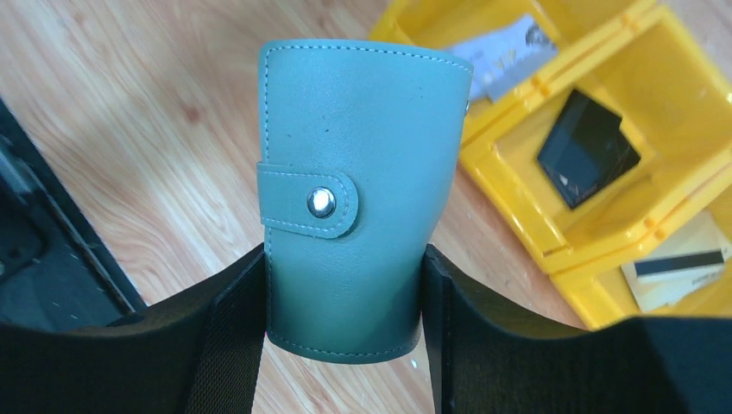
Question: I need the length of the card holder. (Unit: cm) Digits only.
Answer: 9.8

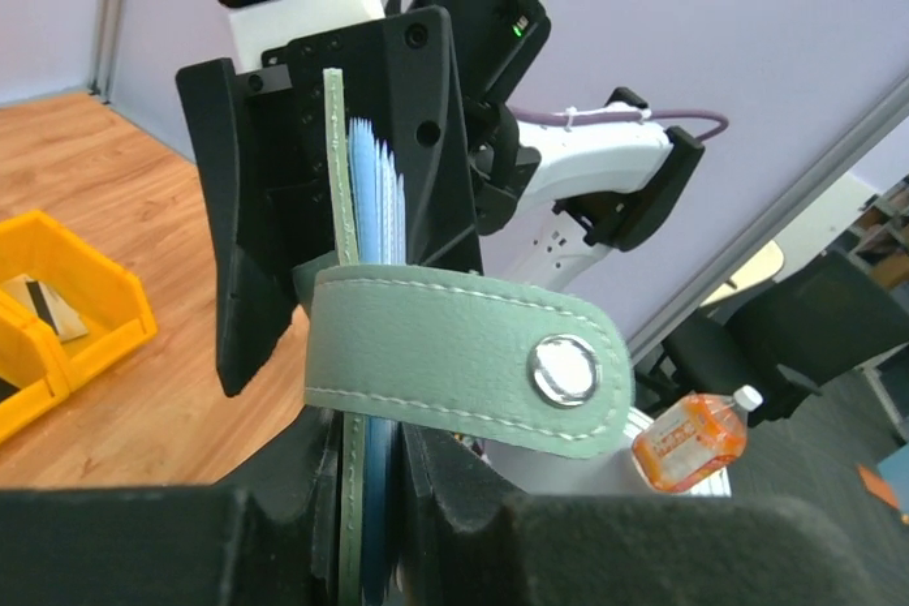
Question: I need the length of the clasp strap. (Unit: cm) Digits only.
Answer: 5.0

